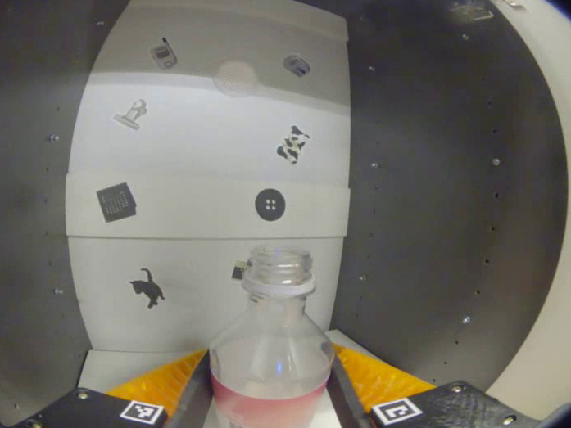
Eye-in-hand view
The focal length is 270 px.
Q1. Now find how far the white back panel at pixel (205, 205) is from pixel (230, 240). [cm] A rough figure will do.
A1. 5 cm.

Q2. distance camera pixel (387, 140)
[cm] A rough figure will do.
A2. 29 cm.

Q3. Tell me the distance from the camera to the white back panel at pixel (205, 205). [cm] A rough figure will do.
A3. 28 cm.

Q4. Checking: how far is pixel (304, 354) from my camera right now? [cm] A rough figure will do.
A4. 10 cm.

